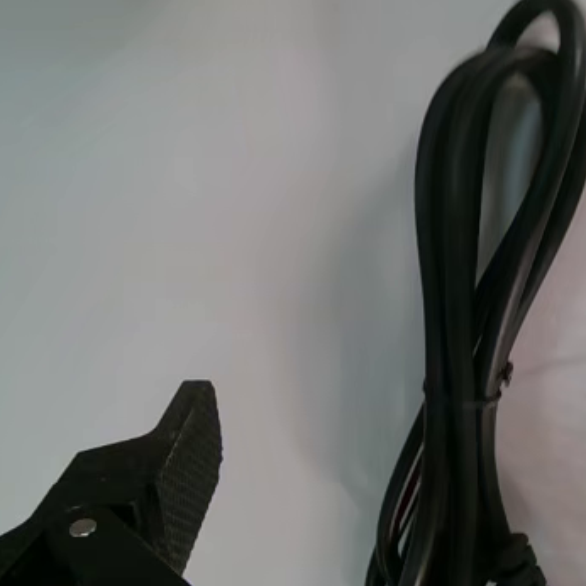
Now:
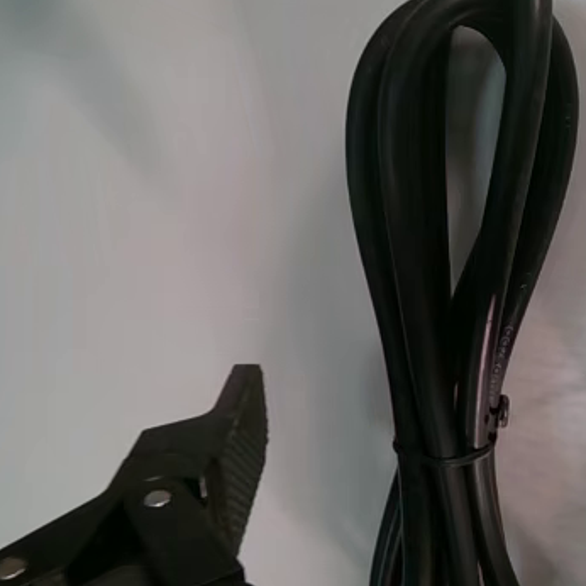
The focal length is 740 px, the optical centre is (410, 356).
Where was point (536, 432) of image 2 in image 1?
[529, 389]
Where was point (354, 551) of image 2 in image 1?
[360, 493]
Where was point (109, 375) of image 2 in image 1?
[149, 324]
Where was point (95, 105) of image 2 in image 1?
[183, 91]
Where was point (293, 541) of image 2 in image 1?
[300, 481]
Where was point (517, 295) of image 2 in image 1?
[535, 272]
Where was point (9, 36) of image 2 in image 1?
[112, 24]
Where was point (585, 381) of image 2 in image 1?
[573, 350]
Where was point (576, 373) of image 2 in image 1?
[567, 343]
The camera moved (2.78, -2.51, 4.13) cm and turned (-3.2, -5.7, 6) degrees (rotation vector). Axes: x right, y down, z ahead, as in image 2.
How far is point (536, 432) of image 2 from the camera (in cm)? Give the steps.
Same point in image 1: (529, 389)
Lens distortion: small
Without the rotation = (529, 389) rotated by (3.2, 5.7, -6) degrees = (607, 331)
Disparity in y = 331 − 432 = -101 px
Pixels from centre = 331 − 356 = -25 px
Depth = (focal length × move down − pixels from centre × move ahead) / disparity = (740 × (-2.51) − (-25) × 4.13) / (-101) = (-1857.4 − (-103.25)) / (-101) = -1754.15 / (-101) = 17.4 cm
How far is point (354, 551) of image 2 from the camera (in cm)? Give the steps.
Same point in image 1: (360, 493)
Lens distortion: small
Without the rotation = (360, 493) rotated by (3.2, 5.7, -6) degrees = (446, 451)
Disparity in y = 451 − 551 = -100 px
Pixels from centre = 451 − 356 = 95 px
Depth = (focal length × move down − pixels from centre × move ahead) / disparity = (740 × (-2.51) − 95 × 4.13) / (-100) = (-1857.4 − 392.35) / (-100) = -2249.75 / (-100) = 22.5 cm
